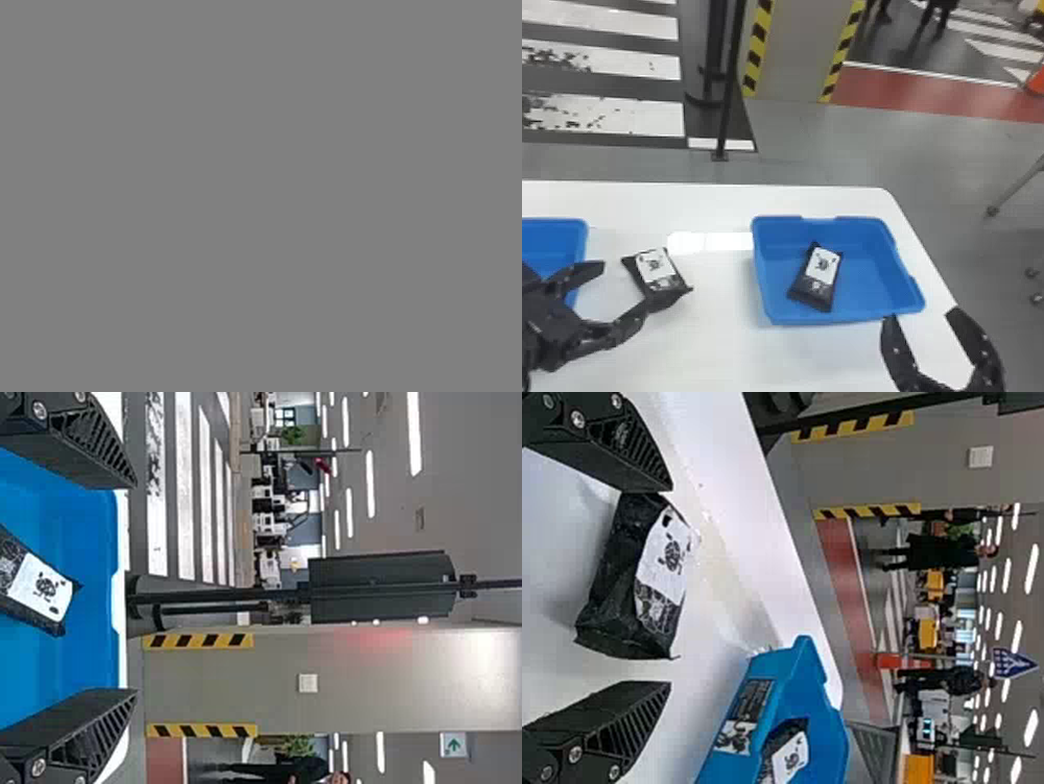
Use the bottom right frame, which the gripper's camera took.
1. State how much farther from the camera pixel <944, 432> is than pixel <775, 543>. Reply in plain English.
The front-to-back separation from pixel <775, 543> back to pixel <944, 432> is 1.49 m.
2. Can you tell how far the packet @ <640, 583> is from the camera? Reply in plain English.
The camera's distance to the packet @ <640, 583> comes out to 0.24 m.
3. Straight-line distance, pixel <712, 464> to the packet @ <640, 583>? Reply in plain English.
Pixel <712, 464> and the packet @ <640, 583> sit about 0.19 m from each other.
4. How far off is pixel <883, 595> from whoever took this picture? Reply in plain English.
Seen from the camera, pixel <883, 595> lies at a depth of 5.45 m.
